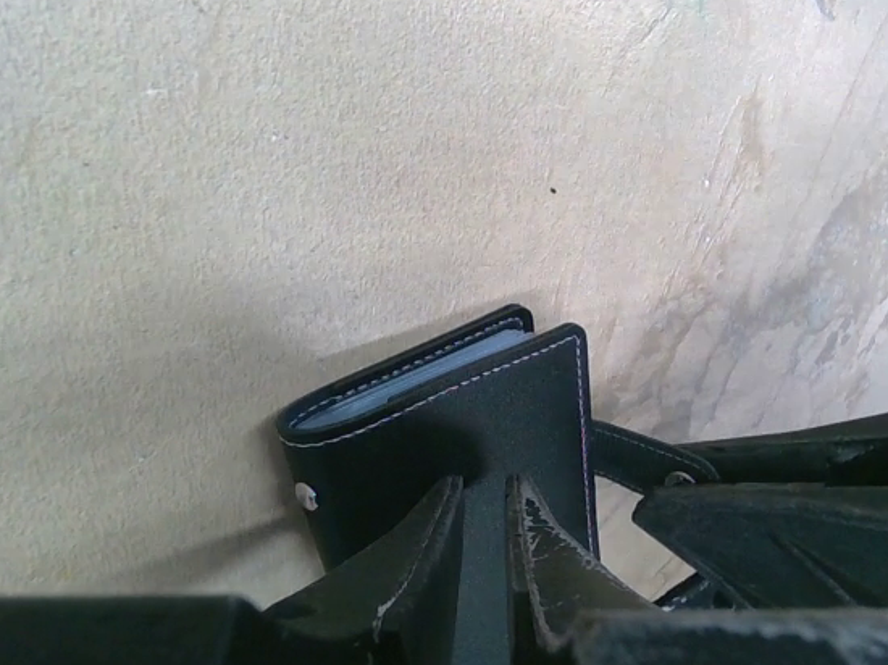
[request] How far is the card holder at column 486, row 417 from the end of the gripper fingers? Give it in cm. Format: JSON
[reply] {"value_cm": 1.7}
